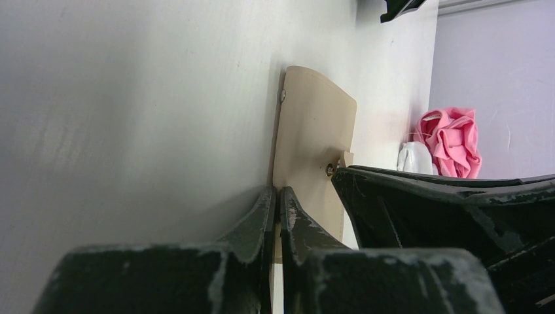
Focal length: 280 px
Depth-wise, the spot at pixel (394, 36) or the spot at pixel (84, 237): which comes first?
the spot at pixel (84, 237)

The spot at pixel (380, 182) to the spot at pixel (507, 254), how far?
0.056 meters

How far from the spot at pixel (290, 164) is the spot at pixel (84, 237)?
0.097 meters

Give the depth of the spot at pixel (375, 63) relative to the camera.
0.300 meters

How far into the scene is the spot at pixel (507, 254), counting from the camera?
0.087 meters

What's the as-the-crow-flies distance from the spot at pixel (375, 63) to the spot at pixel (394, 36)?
0.094 meters

